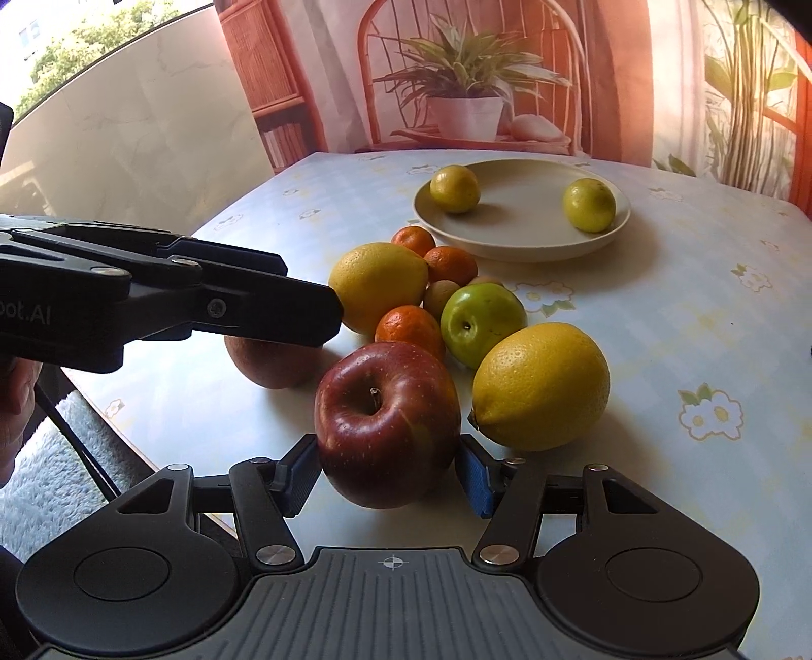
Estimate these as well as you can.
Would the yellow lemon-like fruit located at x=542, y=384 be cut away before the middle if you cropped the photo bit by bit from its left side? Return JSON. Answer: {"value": "no"}
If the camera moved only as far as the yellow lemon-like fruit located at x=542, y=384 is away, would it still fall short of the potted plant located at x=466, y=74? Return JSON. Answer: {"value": "yes"}
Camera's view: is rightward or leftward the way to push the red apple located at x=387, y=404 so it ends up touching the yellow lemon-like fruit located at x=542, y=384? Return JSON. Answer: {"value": "rightward"}
